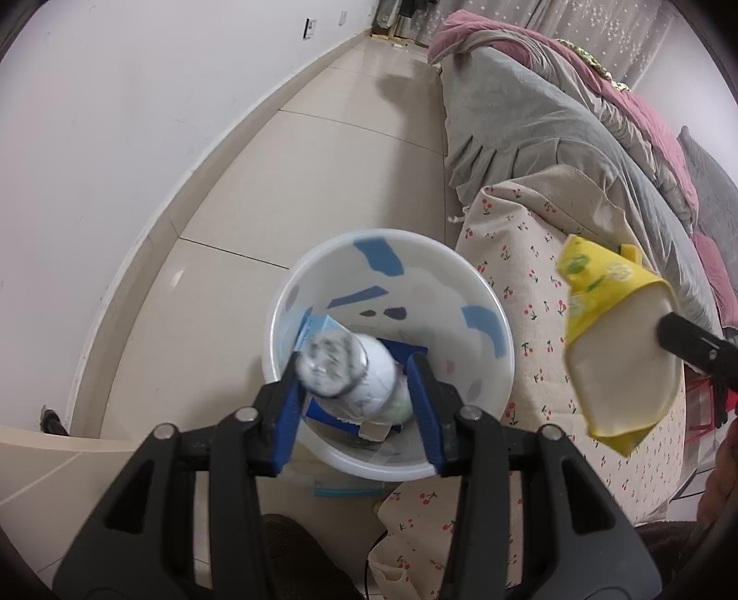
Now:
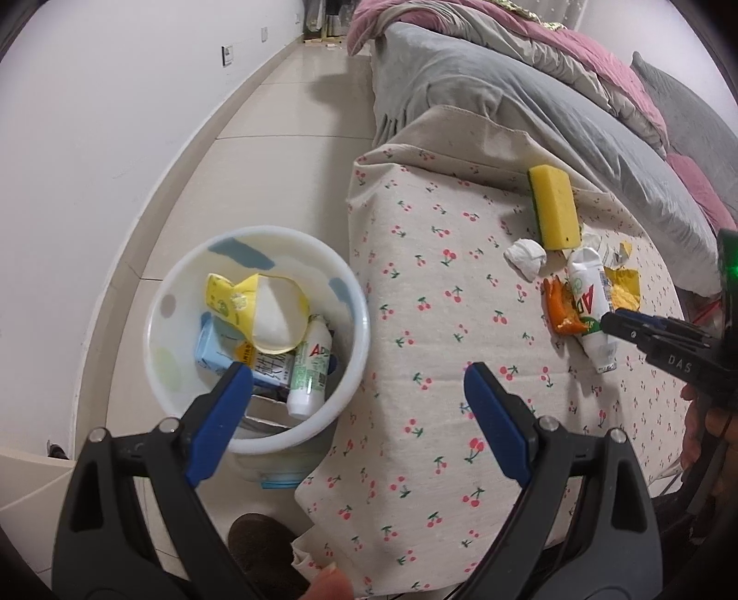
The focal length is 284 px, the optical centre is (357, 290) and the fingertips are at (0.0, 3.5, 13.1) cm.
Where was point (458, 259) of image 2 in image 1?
[567, 310]
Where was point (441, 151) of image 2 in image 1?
[562, 207]
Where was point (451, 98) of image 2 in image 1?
[581, 164]
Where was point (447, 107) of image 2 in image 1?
[577, 171]
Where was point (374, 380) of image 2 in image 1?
[513, 409]
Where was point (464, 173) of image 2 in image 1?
[570, 231]
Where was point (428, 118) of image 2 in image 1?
[558, 174]
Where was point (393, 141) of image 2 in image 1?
[520, 182]
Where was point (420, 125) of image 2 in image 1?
[551, 178]
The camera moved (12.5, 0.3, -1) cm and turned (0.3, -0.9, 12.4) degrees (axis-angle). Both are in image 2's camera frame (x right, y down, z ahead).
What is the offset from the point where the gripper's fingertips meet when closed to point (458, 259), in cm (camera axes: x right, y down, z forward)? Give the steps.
In image 1: (567, 310)
Lens distortion: too large to triangulate
Depth by eye ~ 23.2 cm
Right of the camera ~ 8.6 cm
Down from the camera ~ -2.7 cm
Offset = (right, down, depth) - fingertips = (8.6, -2.7, 23.2) - (0.0, 3.5, 13.1) = (8.6, -6.2, 10.1) cm
Between the fingers? no
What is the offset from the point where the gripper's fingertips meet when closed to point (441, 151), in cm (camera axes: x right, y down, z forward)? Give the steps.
In image 1: (562, 207)
Lens distortion: too large to triangulate
Depth by eye ~ 25.9 cm
Right of the camera ~ 8.6 cm
Down from the camera ~ -14.3 cm
Offset = (right, down, depth) - fingertips = (8.6, -14.3, 25.9) - (0.0, 3.5, 13.1) = (8.6, -17.8, 12.8) cm
Between the fingers? no
